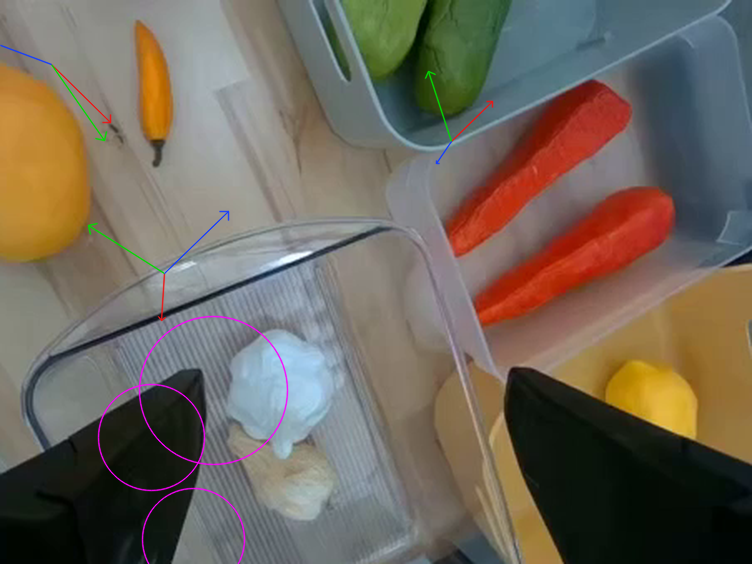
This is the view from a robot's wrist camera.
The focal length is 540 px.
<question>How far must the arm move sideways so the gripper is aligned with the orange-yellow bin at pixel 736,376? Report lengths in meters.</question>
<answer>From here, 0.260 metres right.</answer>
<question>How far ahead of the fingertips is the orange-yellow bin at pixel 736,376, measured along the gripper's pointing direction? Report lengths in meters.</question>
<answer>0.207 metres in the pointing direction.</answer>
